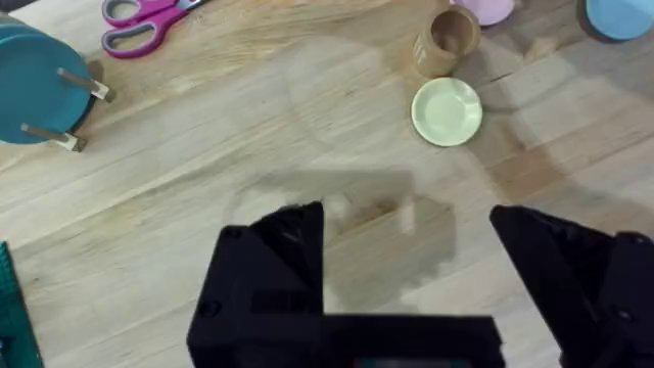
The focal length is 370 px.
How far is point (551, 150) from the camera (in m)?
0.427
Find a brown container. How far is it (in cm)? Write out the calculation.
Pixel: (451, 34)
Edge pixels: (426, 23), (462, 59)
Span in pixels = √((462 − 426)² + (59 − 23)²) = 51 px
Real span ≈ 5.1 cm
Depth = focal length × real span / span in pixels = 370 × 5.1 / 51 = 37.0 cm
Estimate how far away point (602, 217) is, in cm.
42.1
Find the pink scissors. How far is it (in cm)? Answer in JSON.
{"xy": [157, 14], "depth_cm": 43.4}
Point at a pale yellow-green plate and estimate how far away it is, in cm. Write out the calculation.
Pixel: (446, 107)
Edge pixels: (412, 111), (481, 111)
Span in pixels = 481 − 412 = 69 px
Real span ≈ 7.8 cm
Depth = focal length × real span / span in pixels = 370 × 7.8 / 69 = 41.8 cm
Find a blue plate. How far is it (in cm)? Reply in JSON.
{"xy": [44, 101], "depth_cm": 38.6}
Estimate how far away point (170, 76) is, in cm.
44.0
